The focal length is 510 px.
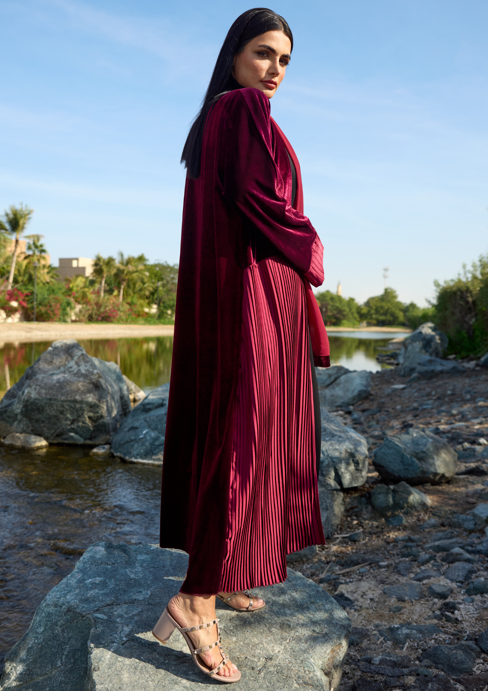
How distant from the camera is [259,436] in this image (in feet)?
5.44

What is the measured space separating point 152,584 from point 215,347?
103cm

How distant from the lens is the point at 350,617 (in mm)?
2312

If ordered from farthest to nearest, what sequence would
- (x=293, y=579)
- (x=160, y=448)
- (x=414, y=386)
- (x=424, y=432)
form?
(x=414, y=386), (x=160, y=448), (x=424, y=432), (x=293, y=579)

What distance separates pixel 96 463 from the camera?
515cm

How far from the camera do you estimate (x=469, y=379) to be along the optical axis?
8250 millimetres

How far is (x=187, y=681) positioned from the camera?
151 centimetres

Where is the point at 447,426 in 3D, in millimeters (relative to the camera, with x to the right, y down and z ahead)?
(2192, 878, 5516)

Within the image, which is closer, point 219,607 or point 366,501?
point 219,607

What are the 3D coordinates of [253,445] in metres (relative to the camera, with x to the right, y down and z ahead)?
(0.03, 0.32, 1.64)

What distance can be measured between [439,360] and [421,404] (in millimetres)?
2988

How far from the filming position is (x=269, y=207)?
1568 mm

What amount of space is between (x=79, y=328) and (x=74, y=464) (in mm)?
24462

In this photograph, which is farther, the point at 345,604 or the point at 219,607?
the point at 345,604

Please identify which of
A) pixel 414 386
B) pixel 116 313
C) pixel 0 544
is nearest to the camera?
pixel 0 544

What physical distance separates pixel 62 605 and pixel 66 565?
125 cm

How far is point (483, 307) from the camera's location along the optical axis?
11.2 meters

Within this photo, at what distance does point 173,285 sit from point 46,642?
168ft

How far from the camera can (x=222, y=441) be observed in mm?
1597

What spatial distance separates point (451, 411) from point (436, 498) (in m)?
3.02

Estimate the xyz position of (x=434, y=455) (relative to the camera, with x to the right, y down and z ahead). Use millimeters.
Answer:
(1386, 797, 3727)

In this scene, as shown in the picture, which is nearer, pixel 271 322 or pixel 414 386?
pixel 271 322

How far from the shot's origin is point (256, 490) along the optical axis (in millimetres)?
1675
